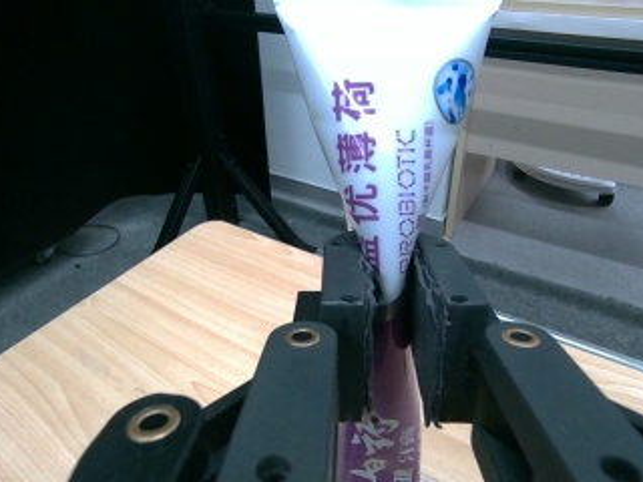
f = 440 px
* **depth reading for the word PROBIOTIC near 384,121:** 0.08 meters.
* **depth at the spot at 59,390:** 0.34 meters.
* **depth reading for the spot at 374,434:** 0.10 meters.
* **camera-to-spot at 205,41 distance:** 1.17 meters.
